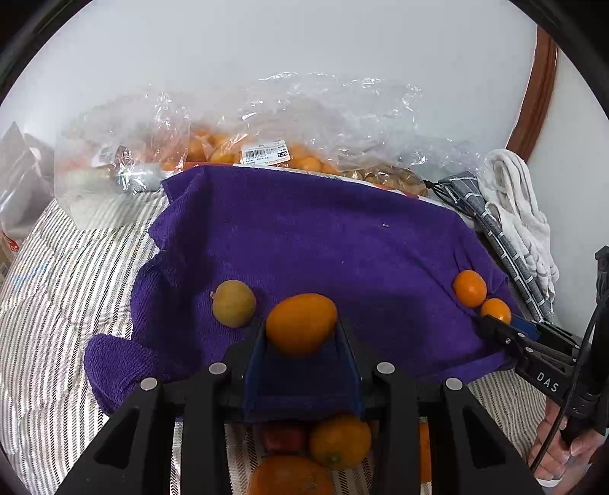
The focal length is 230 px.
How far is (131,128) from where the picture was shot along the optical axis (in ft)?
0.624

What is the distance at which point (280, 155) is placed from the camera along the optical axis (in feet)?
0.870

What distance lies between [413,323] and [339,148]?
0.237m

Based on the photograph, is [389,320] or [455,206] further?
[455,206]

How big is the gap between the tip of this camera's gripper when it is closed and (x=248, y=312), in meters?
0.031

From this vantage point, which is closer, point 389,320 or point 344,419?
point 344,419

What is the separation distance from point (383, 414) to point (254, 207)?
196 mm

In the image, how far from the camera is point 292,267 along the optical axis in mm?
181

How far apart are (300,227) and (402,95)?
263mm

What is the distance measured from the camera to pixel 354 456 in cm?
8.1

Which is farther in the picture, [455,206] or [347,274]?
[455,206]

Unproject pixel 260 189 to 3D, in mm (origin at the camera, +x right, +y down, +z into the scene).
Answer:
(-39, -72, 214)

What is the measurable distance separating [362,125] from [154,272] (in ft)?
1.044

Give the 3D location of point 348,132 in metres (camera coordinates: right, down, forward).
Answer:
(0.067, -0.185, 0.287)

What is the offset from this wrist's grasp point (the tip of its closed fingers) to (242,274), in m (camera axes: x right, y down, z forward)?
(-0.043, -0.027, 0.037)

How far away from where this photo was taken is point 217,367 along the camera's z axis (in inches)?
3.04

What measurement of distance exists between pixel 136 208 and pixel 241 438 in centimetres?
22.8

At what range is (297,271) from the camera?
18.0 cm

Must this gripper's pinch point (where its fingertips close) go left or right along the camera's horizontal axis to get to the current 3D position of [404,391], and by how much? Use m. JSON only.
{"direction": "right", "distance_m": 0.034}

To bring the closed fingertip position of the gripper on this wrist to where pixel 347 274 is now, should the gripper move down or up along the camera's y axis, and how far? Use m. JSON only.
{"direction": "up", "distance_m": 0.026}

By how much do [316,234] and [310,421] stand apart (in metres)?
0.158

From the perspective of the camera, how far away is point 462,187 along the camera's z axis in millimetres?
313

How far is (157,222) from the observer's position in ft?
0.464

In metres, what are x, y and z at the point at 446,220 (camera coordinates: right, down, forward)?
(0.191, -0.057, 0.261)

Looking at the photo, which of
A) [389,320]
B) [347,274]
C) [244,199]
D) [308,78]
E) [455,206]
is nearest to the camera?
[389,320]

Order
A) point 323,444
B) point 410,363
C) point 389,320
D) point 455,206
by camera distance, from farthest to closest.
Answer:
point 455,206 > point 389,320 > point 410,363 > point 323,444

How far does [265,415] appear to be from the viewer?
8.5 centimetres
